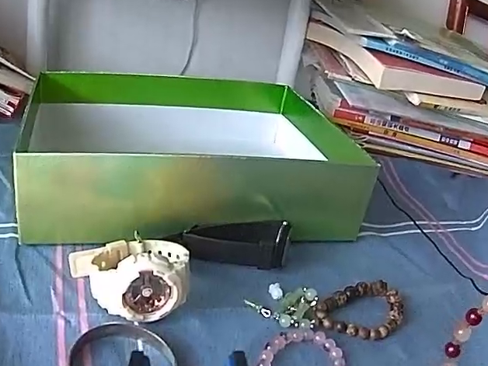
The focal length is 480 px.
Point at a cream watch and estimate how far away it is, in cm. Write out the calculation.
Position in the image: (138, 281)
Edges: (90, 280), (188, 280)
Size in the image = 188 − 90 = 98 px
True size ≈ 5.8 cm
Distance from the camera = focal length × true size ÷ size in the image = 480 × 5.8 ÷ 98 = 28.4 cm
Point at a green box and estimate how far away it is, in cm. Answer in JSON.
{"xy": [116, 155], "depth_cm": 30.2}
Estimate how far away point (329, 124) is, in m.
0.422
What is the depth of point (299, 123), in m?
0.485
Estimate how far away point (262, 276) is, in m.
0.335
